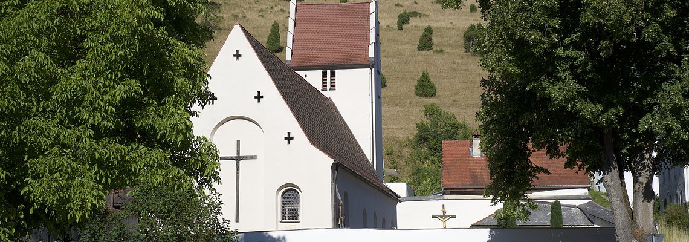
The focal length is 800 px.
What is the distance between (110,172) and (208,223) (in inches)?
71.8

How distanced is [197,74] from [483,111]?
7846 millimetres

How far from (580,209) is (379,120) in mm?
10251

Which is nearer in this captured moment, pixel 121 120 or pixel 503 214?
pixel 121 120

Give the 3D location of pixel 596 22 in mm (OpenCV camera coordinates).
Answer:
(4720, -1842, 14914)

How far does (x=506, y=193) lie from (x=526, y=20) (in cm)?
606

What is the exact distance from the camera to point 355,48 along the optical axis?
3809 cm

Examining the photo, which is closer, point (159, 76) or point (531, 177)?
point (159, 76)

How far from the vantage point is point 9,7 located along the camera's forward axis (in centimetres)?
1312

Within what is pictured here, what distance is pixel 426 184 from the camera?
61000 millimetres

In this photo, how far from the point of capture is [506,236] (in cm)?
2077

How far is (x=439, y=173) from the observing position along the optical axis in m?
66.4

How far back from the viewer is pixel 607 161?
1753 cm

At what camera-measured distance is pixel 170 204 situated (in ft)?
42.1

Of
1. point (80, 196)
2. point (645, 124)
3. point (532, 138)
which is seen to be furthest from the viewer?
point (532, 138)

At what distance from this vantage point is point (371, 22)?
39188mm

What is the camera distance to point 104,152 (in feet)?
41.7

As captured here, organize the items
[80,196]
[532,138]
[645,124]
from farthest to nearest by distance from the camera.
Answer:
[532,138], [645,124], [80,196]

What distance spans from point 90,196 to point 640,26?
10.6 metres

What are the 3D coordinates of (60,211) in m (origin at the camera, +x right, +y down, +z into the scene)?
(-4.52, 1.44, 12.68)

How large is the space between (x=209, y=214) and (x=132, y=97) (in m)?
2.41

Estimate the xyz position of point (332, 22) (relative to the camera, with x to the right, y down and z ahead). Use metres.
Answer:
(-0.62, -4.93, 39.72)

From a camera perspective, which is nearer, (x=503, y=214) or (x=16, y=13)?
(x=16, y=13)
